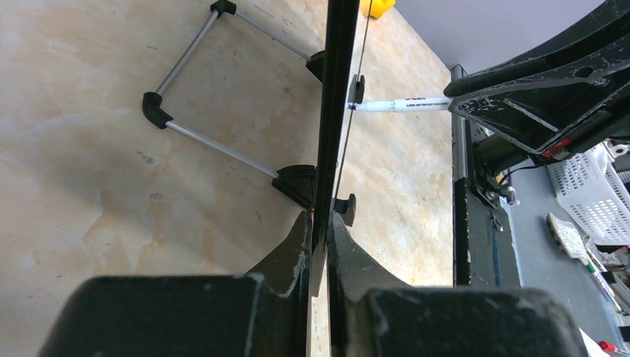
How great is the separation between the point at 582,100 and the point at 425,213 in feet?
0.64

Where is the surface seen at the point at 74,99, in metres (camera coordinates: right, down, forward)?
(-0.143, -0.046, 0.185)

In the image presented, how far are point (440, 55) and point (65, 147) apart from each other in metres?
0.76

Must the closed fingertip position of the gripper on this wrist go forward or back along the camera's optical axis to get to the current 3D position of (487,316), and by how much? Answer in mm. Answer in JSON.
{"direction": "back", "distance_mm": 117}

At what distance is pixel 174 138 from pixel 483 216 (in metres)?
0.42

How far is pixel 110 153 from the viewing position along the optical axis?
18.5cm

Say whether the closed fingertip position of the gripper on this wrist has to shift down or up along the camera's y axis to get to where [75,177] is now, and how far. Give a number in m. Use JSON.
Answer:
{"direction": "up", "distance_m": 0.020}

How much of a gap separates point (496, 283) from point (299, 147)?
311 millimetres

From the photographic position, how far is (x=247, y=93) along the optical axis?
275 millimetres

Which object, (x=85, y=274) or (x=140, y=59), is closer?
(x=85, y=274)

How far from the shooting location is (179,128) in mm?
217

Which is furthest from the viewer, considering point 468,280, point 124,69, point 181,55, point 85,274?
point 468,280

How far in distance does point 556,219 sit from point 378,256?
2.426 feet

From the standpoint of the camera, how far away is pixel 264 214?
0.23m

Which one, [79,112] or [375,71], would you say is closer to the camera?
[79,112]

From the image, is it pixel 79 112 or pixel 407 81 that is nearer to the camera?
pixel 79 112

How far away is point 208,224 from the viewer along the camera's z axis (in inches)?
8.06

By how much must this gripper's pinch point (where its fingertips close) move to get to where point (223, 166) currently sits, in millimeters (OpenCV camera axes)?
(-69, -28, 81)

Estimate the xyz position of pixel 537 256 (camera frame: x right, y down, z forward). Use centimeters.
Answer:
(36.9, 13.3, 53.9)

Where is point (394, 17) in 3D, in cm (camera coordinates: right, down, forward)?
(14.2, -31.1, 61.7)

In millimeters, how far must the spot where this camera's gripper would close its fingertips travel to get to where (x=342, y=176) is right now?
162

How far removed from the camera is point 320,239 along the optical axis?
0.394ft

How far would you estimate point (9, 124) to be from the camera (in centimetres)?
16.0

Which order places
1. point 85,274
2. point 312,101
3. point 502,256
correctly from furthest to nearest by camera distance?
point 502,256 → point 312,101 → point 85,274

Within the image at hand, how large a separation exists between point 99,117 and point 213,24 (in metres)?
0.14

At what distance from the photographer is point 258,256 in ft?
0.30

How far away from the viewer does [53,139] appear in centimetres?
17.0
